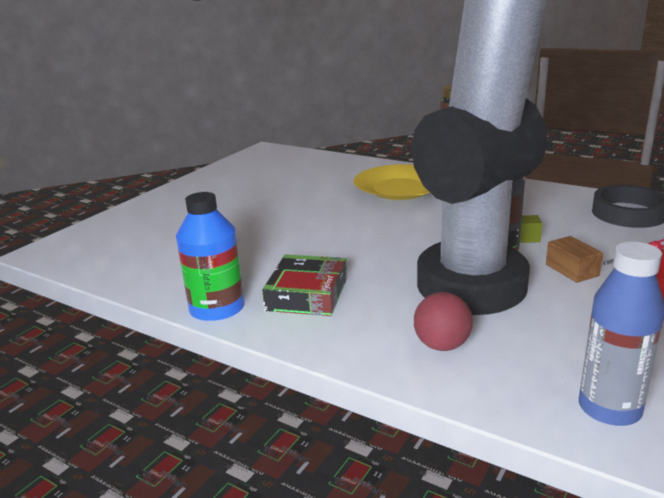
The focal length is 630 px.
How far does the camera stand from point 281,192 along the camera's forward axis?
988mm

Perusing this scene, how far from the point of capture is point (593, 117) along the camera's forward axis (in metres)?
2.276

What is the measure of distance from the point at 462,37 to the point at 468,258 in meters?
0.214

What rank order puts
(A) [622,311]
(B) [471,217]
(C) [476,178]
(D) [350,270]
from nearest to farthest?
1. (A) [622,311]
2. (C) [476,178]
3. (B) [471,217]
4. (D) [350,270]

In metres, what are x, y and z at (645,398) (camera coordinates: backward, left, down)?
(-0.488, -0.243, 0.116)

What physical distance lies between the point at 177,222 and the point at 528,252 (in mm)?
481

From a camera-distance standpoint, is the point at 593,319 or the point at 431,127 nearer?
the point at 593,319

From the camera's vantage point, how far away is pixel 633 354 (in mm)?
461

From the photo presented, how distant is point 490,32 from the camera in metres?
0.534

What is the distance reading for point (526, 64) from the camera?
55.1 cm

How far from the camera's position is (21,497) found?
1.613 meters

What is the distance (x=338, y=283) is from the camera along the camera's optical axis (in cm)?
67.8

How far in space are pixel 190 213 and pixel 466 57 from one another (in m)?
0.300

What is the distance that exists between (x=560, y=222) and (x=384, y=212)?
0.774 feet

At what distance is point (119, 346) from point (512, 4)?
1986 millimetres

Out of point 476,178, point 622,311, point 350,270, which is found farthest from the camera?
point 350,270

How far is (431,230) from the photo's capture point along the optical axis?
833 mm

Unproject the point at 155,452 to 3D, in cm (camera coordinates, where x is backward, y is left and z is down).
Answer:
(-173.2, 48.5, 56.0)

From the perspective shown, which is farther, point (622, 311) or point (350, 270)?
point (350, 270)

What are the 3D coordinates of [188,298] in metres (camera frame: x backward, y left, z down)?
(-0.660, 0.150, 0.052)

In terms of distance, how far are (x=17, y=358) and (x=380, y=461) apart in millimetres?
1332

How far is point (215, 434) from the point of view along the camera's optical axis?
1.785 m
